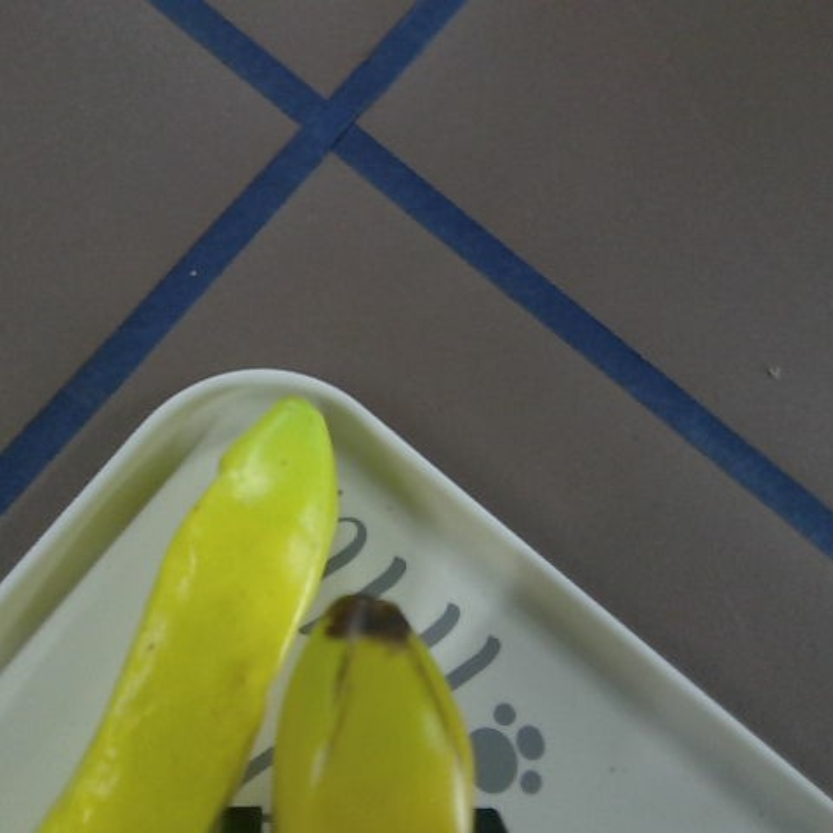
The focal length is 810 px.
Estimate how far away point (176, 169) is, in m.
0.227
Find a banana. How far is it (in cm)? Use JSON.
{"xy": [372, 747], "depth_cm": 13.5}
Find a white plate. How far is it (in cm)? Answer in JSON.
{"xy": [596, 738], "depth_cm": 21.6}
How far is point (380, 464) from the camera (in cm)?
21.2
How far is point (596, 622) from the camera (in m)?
0.213
